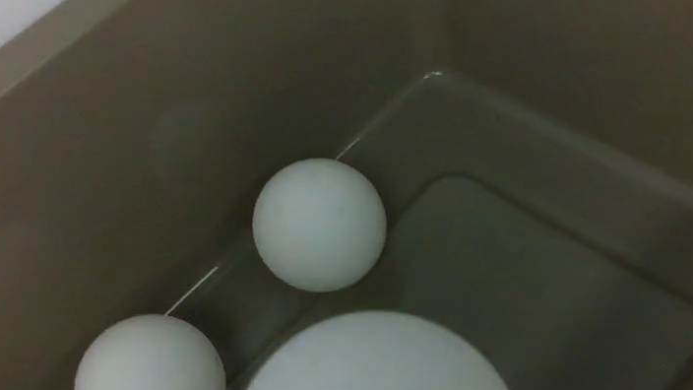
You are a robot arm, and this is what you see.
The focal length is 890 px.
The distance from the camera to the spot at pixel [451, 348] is 11.5 centimetres.
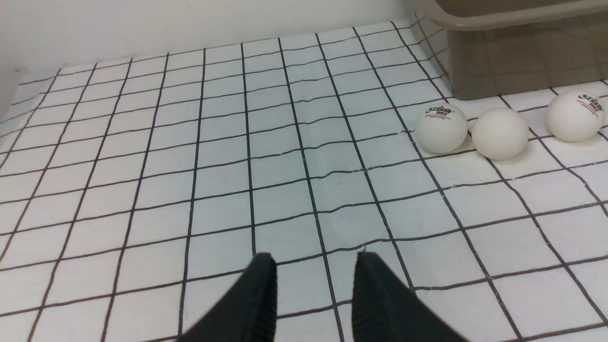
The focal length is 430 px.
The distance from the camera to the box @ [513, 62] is 36.4 centimetres.
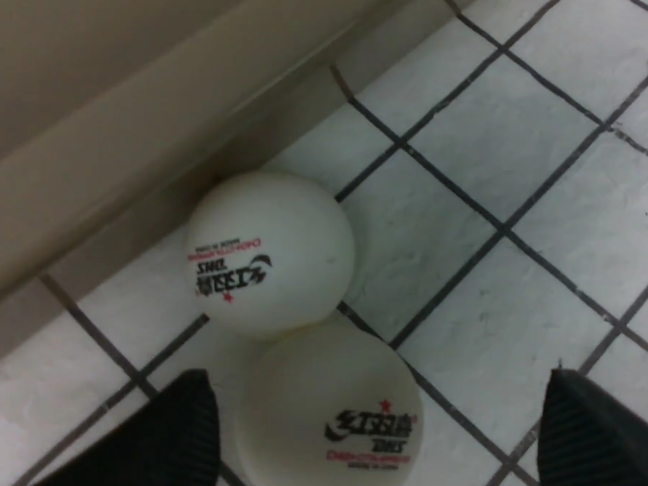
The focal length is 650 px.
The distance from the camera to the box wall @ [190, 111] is 8.9 centimetres.
